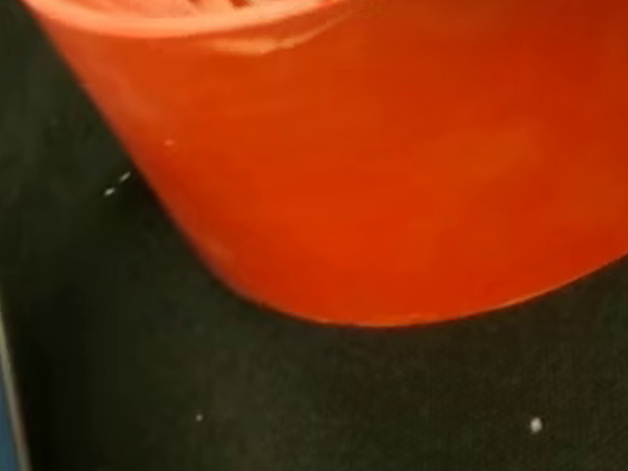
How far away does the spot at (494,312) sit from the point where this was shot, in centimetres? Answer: 15.0 cm
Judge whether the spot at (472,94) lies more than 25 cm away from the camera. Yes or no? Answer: No
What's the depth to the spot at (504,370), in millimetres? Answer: 144 mm
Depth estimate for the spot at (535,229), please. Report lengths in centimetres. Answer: 14.2 cm
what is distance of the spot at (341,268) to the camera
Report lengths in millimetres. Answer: 149 mm
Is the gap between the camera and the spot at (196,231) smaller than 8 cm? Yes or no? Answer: No
